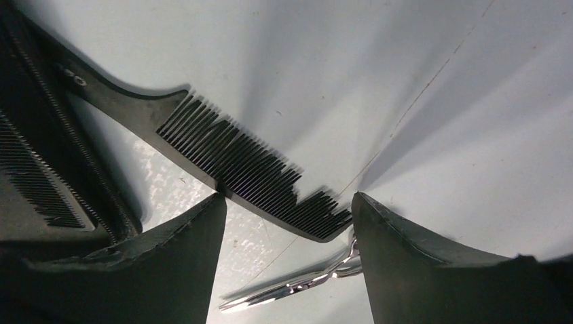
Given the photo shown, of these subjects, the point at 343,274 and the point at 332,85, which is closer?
the point at 332,85

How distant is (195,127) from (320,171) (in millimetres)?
61

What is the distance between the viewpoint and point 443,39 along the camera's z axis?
104 millimetres

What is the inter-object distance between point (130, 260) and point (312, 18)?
0.090 meters

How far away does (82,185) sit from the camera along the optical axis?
0.428ft

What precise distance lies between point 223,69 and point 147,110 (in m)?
0.036

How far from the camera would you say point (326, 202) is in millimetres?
157

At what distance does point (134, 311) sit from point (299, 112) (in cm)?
8.8

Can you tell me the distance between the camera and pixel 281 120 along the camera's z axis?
0.408ft

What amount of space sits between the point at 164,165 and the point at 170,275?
0.071 m

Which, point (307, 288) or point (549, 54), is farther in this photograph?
point (307, 288)

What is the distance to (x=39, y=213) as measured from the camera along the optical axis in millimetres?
145

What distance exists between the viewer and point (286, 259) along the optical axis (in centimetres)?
19.1

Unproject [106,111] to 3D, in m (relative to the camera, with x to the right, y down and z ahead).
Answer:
(-0.073, -0.020, 0.118)

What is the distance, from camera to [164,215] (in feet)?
0.526

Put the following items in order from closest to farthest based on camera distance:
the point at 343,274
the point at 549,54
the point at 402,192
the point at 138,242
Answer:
the point at 138,242 → the point at 549,54 → the point at 402,192 → the point at 343,274

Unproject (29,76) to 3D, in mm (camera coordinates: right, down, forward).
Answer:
(-87, -29, 99)

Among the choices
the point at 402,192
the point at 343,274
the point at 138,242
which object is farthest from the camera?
the point at 343,274

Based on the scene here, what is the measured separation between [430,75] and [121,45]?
0.378 feet

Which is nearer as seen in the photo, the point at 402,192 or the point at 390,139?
the point at 390,139

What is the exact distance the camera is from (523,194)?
156 millimetres

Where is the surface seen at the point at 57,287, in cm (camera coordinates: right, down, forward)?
(-3.6, 2.0, 4.6)

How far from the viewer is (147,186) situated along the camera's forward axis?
0.147 metres
